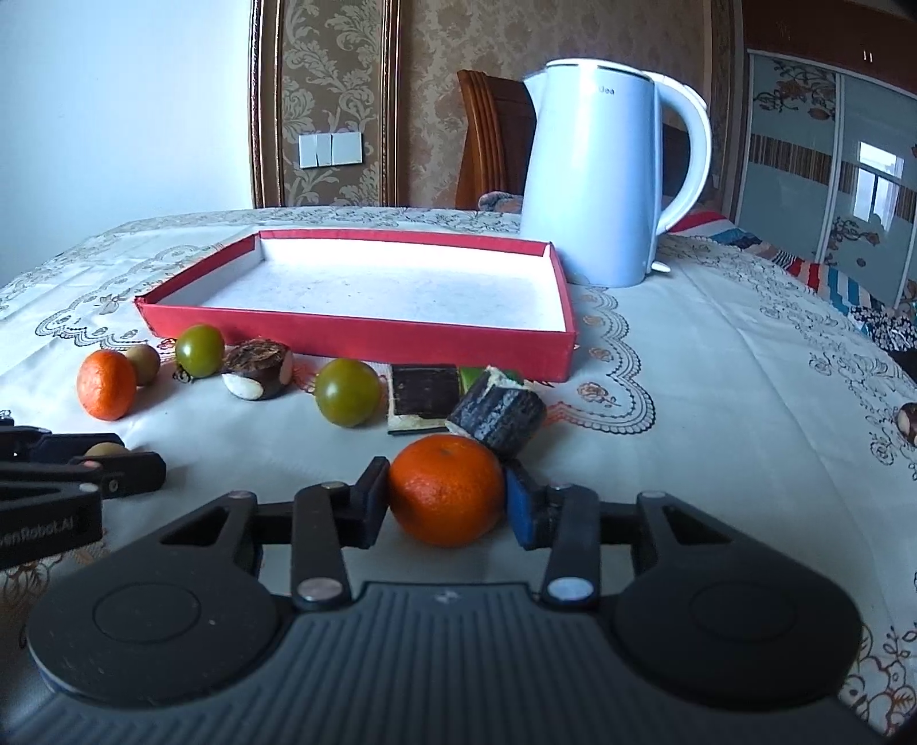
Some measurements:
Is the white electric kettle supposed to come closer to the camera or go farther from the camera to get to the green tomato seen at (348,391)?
closer
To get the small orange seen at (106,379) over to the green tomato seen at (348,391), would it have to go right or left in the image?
right
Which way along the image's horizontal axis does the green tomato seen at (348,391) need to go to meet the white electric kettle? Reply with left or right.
right
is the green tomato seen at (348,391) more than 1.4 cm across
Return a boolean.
true
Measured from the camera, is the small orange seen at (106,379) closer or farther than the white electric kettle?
closer
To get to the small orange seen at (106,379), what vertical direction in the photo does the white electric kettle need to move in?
down
